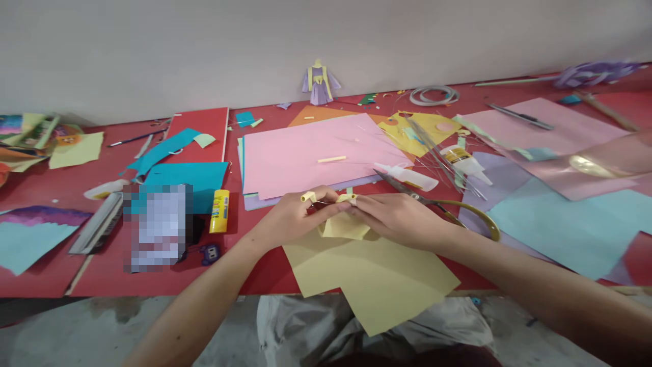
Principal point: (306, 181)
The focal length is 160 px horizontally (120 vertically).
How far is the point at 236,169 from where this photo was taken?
0.342m

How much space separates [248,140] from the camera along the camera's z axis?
38.1 centimetres

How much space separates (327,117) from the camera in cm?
39.1

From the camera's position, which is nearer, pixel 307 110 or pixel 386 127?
pixel 386 127

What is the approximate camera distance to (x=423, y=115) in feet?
1.184

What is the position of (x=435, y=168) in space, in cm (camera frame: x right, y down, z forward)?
(23.5, -3.2, 29.2)

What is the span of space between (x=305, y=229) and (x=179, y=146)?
39.8 centimetres

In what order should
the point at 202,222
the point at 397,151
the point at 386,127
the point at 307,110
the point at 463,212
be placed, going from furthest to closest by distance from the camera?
1. the point at 307,110
2. the point at 386,127
3. the point at 397,151
4. the point at 202,222
5. the point at 463,212

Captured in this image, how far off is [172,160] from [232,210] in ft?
0.728

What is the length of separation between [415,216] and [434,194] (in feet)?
0.440

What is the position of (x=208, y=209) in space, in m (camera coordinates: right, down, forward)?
(-0.182, 0.069, 0.299)

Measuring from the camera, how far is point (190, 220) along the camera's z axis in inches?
9.99

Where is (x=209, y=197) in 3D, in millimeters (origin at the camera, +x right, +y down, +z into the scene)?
(-187, 40, 310)

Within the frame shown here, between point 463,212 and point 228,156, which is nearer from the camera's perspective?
point 463,212

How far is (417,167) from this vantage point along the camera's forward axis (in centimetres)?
29.6

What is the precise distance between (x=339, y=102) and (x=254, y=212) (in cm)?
41.7

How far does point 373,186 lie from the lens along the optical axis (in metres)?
0.286

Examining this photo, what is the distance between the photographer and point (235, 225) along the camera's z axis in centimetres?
27.8

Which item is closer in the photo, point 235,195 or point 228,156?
point 235,195

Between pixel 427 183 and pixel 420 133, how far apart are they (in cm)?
16.5

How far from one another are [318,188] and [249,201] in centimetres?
15.8

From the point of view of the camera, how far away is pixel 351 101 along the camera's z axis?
1.377ft

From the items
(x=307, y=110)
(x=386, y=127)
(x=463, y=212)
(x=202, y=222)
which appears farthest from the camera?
(x=307, y=110)
